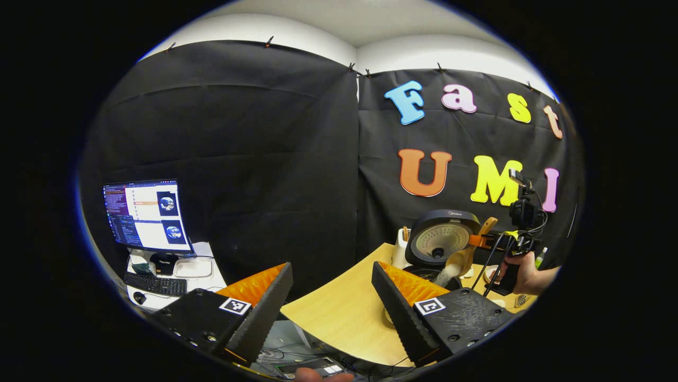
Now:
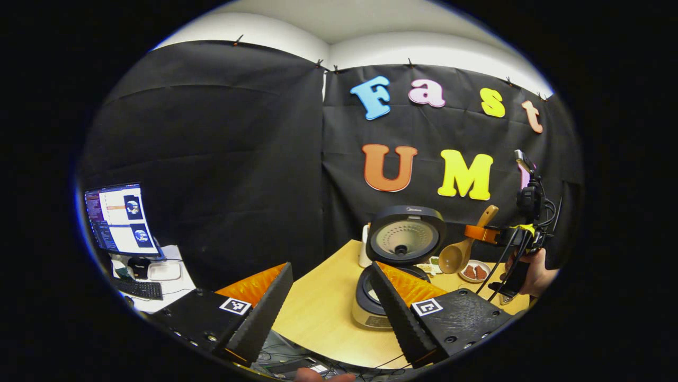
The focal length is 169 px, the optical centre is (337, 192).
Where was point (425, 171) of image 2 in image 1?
[459, 177]
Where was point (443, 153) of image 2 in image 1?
[476, 158]
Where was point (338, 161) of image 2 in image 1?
[375, 164]
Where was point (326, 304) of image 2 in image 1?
[358, 305]
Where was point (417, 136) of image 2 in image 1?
[451, 142]
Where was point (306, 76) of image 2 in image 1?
[340, 80]
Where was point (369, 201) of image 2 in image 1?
[405, 205]
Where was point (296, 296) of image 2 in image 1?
[330, 297]
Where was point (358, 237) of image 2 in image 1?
[391, 241]
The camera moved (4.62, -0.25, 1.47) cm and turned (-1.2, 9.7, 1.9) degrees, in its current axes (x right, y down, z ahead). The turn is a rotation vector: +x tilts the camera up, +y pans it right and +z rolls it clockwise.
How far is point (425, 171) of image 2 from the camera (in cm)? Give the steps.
Same point in image 1: (459, 177)
Lens distortion: too large to triangulate
Depth ≈ 85.4 cm
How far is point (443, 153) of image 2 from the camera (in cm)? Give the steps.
Same point in image 1: (476, 158)
Lens distortion: too large to triangulate
Depth ≈ 79.2 cm
